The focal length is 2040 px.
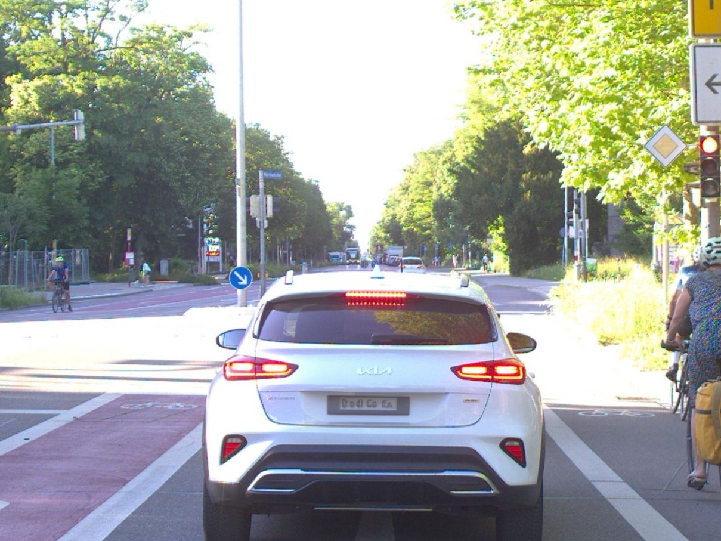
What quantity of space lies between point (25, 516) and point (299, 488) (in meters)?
2.71

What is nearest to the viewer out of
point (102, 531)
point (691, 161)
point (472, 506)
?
point (472, 506)

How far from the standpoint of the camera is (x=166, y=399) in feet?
73.7

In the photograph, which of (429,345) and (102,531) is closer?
(429,345)

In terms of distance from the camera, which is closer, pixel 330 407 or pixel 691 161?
pixel 330 407

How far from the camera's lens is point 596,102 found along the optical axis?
28.8 metres

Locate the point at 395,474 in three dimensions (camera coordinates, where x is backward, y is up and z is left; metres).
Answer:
(-10.25, -1.02, -0.18)

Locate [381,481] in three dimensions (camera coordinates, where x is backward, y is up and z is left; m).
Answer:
(-10.18, -1.05, -0.10)

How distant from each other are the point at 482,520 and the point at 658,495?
11.3 feet

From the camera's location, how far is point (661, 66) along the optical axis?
1234 inches

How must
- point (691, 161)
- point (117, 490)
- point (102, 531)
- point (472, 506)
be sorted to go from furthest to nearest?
point (691, 161), point (117, 490), point (102, 531), point (472, 506)

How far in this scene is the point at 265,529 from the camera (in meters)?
11.2

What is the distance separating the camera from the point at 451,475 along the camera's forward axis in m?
10.2

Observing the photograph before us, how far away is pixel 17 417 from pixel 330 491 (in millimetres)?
9854

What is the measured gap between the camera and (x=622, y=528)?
1209 centimetres

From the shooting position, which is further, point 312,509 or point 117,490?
point 117,490

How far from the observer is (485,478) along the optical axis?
10232 mm

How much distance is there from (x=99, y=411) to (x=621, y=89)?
36.2 feet

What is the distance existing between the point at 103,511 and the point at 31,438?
17.2ft

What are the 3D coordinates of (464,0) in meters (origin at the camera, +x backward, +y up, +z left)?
(-30.53, 4.00, -1.55)

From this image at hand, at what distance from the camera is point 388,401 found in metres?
10.2

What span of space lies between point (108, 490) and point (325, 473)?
12.8 feet

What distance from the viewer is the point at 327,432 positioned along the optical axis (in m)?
10.3
